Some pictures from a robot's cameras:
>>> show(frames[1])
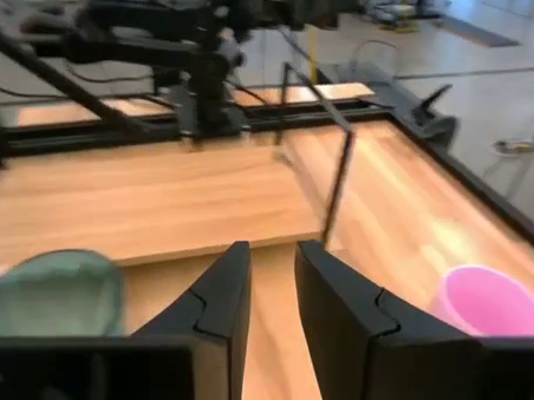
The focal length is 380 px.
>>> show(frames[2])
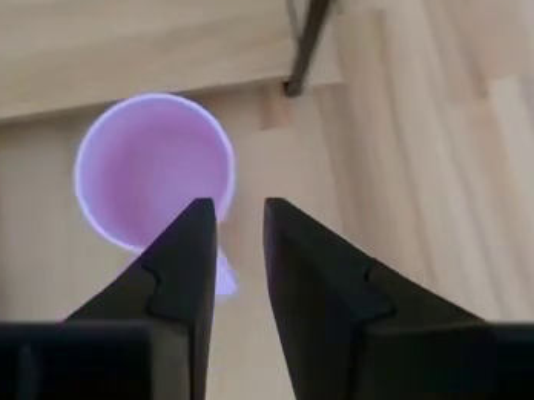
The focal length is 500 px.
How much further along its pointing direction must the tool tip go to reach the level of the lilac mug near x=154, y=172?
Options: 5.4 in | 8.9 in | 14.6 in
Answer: 8.9 in
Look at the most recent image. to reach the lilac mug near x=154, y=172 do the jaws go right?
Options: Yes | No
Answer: No
